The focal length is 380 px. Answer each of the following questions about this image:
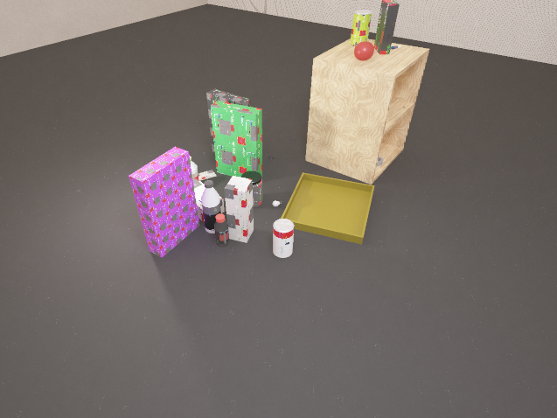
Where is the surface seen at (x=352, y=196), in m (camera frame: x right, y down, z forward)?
(0.287, -0.050, 1.515)

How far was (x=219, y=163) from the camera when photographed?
5.228 feet

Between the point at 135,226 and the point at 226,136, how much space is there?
1.615 ft

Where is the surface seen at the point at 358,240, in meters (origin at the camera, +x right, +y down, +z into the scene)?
(0.266, 0.108, 1.310)

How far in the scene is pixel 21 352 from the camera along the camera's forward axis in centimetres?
95.8

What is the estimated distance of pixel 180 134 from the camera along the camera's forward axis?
189.4 centimetres

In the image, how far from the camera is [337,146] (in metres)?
1.580

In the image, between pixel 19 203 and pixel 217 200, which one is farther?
pixel 19 203

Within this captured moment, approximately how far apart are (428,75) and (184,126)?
1591mm

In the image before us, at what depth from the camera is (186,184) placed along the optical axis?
3.997 feet

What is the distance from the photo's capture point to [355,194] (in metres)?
1.524

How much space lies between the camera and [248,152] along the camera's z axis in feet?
4.918

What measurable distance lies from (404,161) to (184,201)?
1.003 metres

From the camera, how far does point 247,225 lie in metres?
1.271

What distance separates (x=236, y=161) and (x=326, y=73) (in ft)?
1.576

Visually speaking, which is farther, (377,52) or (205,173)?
(205,173)

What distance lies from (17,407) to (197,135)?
1.355 m

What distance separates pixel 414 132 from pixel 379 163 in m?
0.400

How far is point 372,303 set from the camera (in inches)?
44.36

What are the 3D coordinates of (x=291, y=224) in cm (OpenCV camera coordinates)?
(4.0, 4.8, 120.1)
